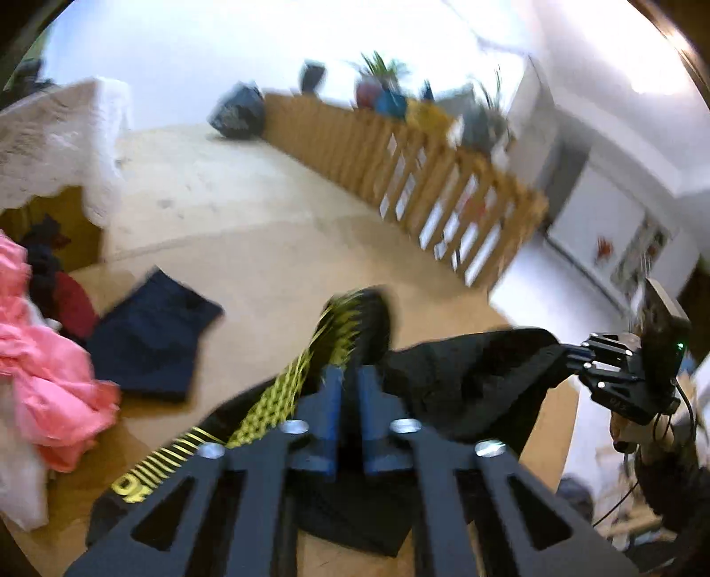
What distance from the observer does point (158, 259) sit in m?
0.399

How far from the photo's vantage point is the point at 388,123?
25.41 inches

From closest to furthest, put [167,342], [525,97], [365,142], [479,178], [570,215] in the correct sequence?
1. [167,342]
2. [479,178]
3. [365,142]
4. [525,97]
5. [570,215]

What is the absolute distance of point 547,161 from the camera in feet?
10.420

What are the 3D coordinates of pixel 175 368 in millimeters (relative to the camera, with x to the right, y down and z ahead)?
(-209, 80, 271)

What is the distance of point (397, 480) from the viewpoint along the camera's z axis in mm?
65

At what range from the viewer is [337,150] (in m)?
0.816

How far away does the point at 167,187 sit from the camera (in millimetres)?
600

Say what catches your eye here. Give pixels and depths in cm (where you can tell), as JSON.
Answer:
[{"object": "wooden slatted railing", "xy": [426, 187], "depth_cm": 62.8}, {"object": "pink cloth", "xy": [49, 377]}, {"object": "yellow lattice panel", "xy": [284, 395]}, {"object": "wooden table", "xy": [249, 249], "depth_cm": 50.1}, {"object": "black garment", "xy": [462, 382]}, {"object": "black bag", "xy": [238, 111], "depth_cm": 97.9}]

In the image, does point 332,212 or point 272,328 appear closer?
point 272,328

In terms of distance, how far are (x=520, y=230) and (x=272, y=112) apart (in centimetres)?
117.0

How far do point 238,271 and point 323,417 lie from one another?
411 millimetres

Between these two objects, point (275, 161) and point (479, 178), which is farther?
point (275, 161)

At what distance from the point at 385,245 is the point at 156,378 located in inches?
22.92

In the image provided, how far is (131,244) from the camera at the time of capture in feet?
1.311

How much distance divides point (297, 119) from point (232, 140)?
420 mm

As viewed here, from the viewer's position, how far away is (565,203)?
344.6 cm

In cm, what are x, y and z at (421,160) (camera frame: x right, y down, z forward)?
(18.1, -35.8, 61.7)
